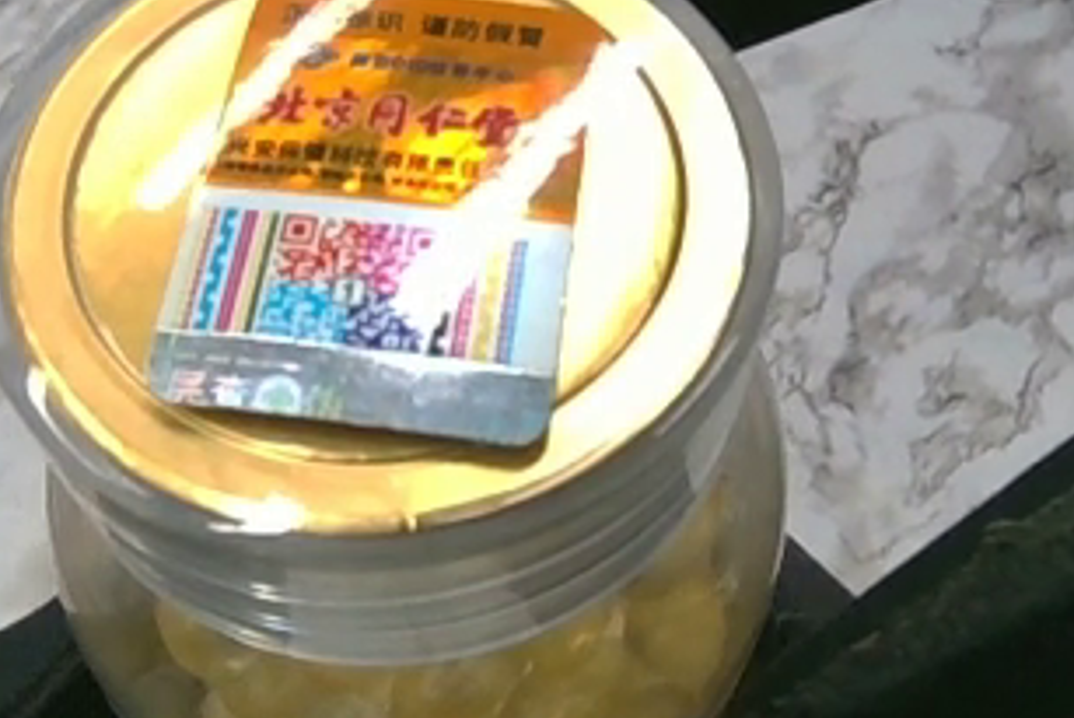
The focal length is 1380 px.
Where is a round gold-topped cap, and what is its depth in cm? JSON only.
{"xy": [131, 131], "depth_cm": 6.5}
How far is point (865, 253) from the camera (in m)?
0.558
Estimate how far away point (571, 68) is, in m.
0.068
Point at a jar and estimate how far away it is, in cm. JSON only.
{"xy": [418, 509], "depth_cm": 5.6}
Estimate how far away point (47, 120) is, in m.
0.065
